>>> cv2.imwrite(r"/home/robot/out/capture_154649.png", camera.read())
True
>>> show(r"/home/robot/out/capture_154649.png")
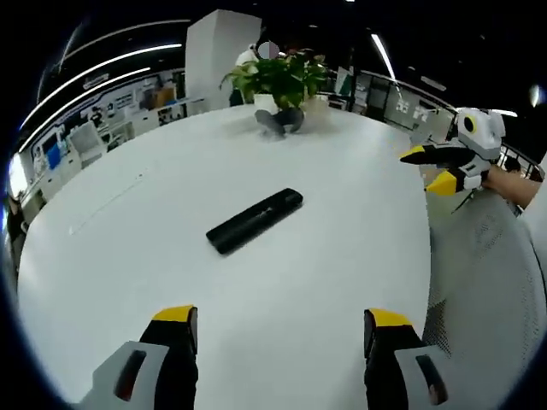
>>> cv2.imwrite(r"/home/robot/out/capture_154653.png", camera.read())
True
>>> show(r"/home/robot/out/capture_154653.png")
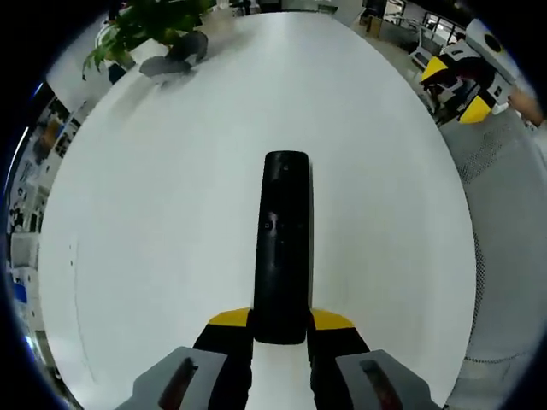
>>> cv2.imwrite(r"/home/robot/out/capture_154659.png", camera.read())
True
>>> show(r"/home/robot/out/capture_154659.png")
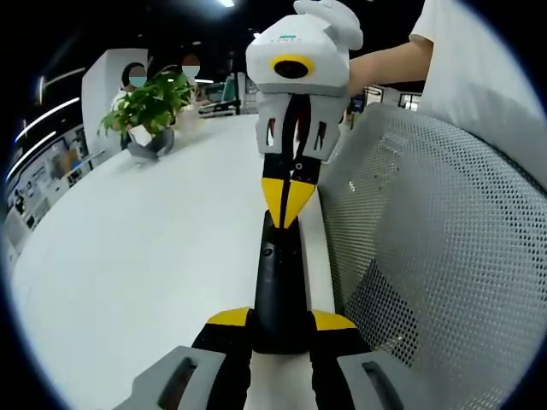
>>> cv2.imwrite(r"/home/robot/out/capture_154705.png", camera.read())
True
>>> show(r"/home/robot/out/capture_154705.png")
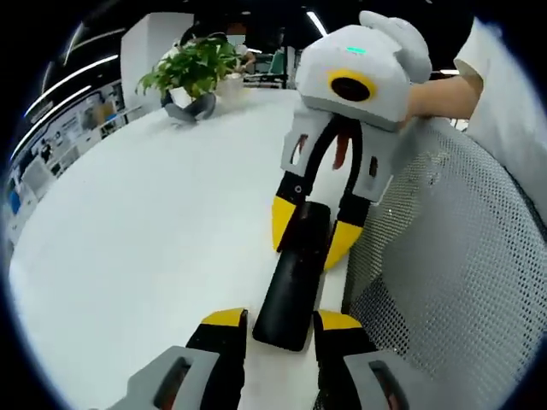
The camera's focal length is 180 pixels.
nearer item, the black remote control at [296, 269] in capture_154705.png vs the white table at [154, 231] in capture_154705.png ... black remote control
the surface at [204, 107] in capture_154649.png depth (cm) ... 225.8
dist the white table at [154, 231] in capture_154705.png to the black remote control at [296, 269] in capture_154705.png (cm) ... 17.1
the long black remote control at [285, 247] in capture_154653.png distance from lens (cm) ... 12.0
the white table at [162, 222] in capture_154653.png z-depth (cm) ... 15.0
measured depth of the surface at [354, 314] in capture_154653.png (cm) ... 12.3
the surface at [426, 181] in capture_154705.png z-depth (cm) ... 14.9
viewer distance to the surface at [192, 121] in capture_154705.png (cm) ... 43.0
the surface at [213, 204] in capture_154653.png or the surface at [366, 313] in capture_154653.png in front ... surface at [366, 313] in capture_154653.png
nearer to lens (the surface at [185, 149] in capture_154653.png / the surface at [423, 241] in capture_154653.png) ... surface at [423, 241] in capture_154653.png
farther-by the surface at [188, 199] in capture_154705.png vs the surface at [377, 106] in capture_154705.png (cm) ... 13.2
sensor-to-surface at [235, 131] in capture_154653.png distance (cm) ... 17.7
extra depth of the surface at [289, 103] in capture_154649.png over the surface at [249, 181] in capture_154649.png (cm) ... 20.5
